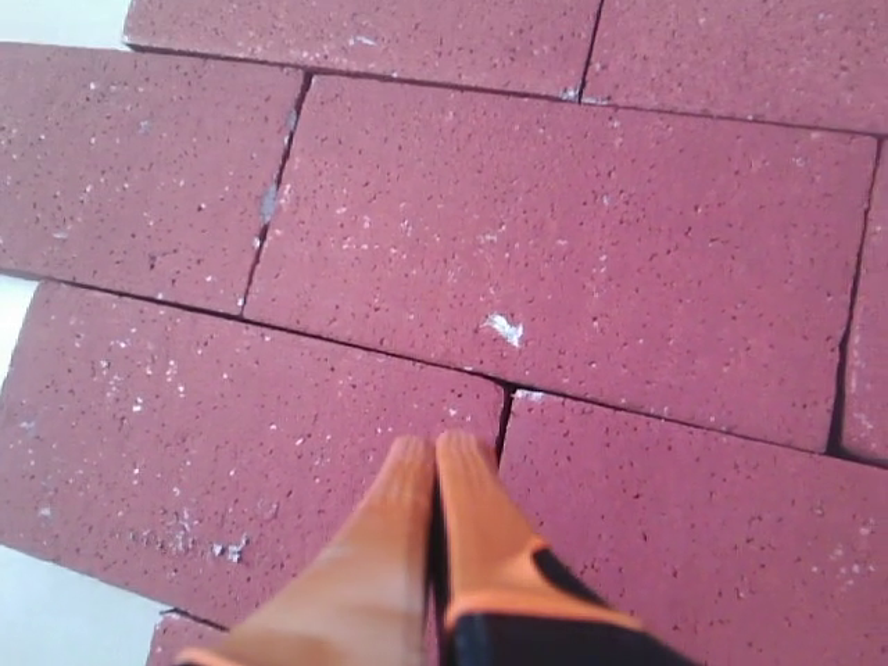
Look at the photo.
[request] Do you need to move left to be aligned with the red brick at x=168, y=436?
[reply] Yep.
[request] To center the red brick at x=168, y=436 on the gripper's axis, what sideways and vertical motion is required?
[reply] 11.8 cm left, then 8.8 cm down.
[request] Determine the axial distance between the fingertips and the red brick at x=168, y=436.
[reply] 16.3 cm.
